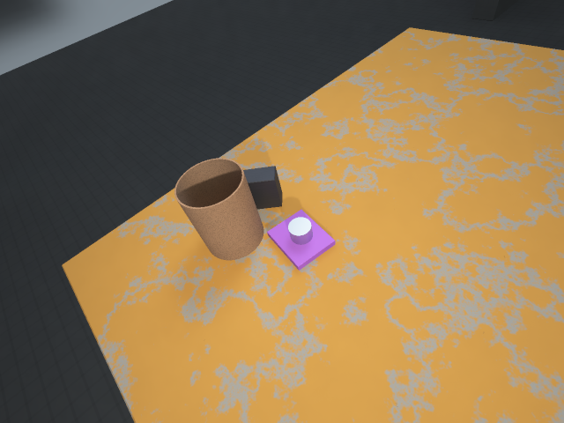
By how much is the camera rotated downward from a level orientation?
48 degrees
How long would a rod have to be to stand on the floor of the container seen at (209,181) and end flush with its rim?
0.094 meters
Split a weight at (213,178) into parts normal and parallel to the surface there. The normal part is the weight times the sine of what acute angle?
0 degrees
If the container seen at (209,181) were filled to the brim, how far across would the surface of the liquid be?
0.076 meters
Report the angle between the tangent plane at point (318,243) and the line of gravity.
90 degrees
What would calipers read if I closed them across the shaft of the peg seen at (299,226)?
0.028 meters
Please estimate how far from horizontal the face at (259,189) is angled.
90 degrees
